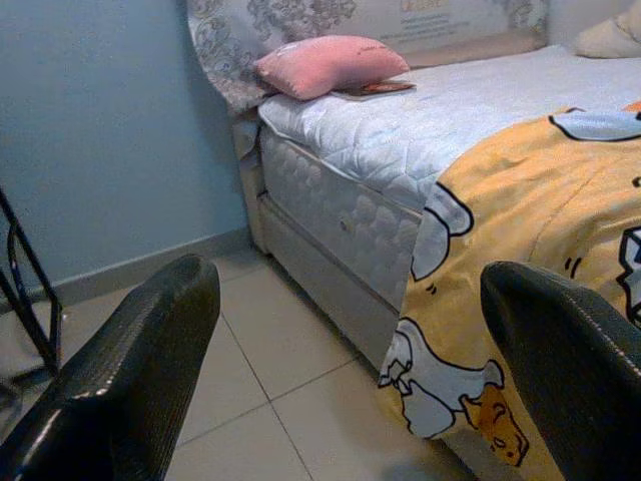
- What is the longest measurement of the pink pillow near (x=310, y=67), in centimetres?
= 34.9
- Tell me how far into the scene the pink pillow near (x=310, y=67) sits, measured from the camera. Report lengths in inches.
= 40.6
